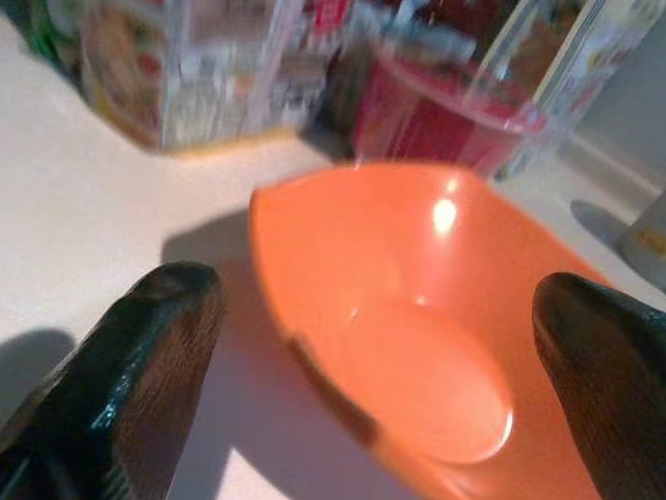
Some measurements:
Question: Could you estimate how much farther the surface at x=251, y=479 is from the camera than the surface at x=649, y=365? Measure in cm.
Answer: 9.8 cm.

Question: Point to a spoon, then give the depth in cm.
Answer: The camera can't see the spoon from here.

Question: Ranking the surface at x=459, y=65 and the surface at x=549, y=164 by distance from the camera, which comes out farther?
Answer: The surface at x=549, y=164.

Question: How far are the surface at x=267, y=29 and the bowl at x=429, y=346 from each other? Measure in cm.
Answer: 18.0 cm.

